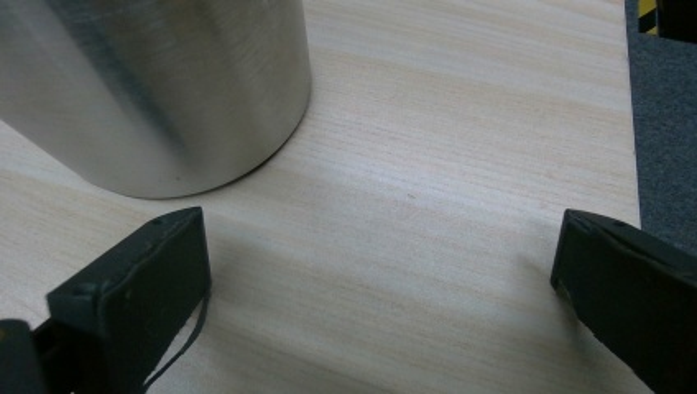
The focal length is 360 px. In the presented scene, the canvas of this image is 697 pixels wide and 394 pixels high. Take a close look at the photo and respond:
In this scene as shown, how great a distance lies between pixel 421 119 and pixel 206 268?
87mm

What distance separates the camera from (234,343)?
0.310 feet

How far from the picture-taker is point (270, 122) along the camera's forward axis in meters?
0.107

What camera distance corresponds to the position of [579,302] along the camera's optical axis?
0.079 metres

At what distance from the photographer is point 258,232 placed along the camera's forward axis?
0.109 m

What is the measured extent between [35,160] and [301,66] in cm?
9.6

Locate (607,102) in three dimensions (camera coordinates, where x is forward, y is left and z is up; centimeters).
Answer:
(13.2, -9.7, 3.6)

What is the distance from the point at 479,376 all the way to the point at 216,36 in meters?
0.102

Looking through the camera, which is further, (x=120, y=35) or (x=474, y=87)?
(x=474, y=87)

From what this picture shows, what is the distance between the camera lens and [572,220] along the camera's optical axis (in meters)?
0.080

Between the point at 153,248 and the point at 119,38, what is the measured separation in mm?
39

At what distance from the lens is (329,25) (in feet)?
0.498

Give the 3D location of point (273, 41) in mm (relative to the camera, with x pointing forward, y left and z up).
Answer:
(91, 19, 40)

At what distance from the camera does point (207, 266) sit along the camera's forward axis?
0.088m

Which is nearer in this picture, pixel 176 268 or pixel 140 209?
pixel 176 268

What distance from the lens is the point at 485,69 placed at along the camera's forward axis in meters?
0.139

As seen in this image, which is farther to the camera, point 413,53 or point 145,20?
point 413,53
